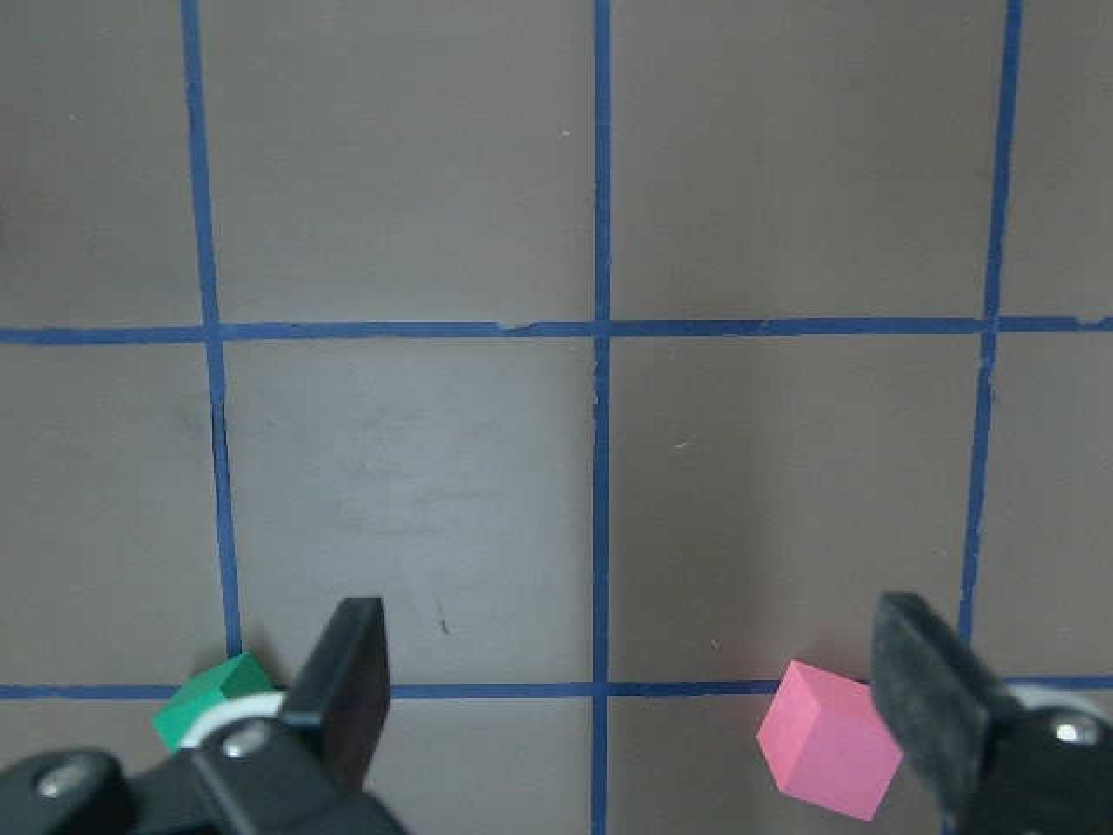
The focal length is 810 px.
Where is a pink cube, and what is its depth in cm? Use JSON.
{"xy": [832, 755], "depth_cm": 47.2}
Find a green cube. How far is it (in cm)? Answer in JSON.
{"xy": [240, 677], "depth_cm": 50.6}
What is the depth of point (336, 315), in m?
0.495
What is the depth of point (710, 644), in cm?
53.0
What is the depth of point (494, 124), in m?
0.478
